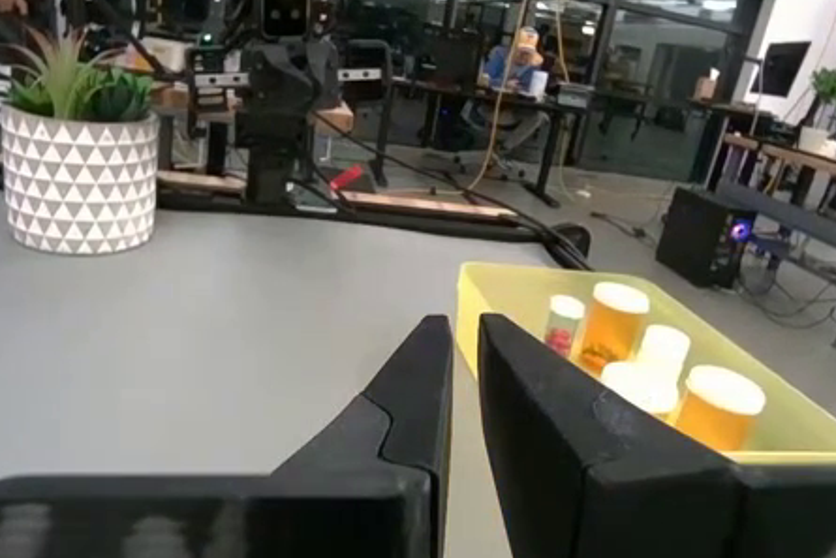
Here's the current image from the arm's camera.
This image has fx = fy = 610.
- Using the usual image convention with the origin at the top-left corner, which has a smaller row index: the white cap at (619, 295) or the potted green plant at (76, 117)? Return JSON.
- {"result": "the potted green plant"}
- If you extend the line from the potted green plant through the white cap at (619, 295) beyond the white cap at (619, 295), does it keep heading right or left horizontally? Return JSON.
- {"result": "right"}
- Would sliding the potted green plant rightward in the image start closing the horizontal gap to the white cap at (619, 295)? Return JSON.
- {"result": "yes"}
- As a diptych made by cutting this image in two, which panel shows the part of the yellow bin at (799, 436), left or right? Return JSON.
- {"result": "right"}
